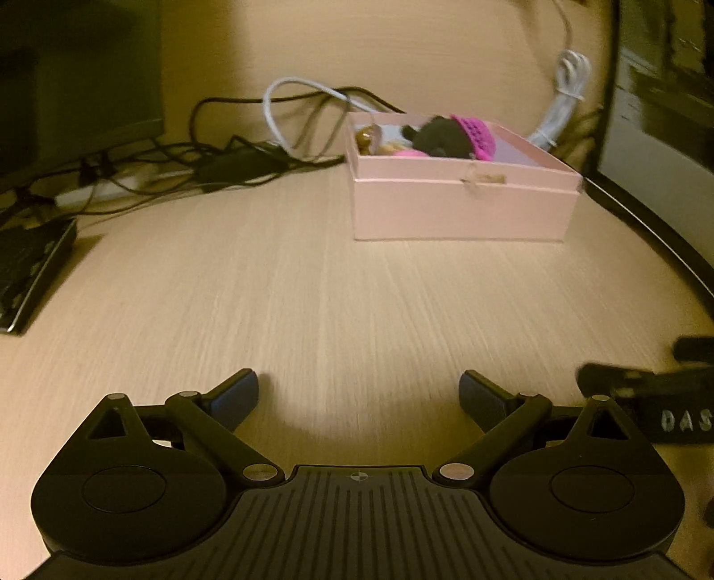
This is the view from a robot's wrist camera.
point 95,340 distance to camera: 18.2cm
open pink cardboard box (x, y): 460,205
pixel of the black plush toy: 440,134
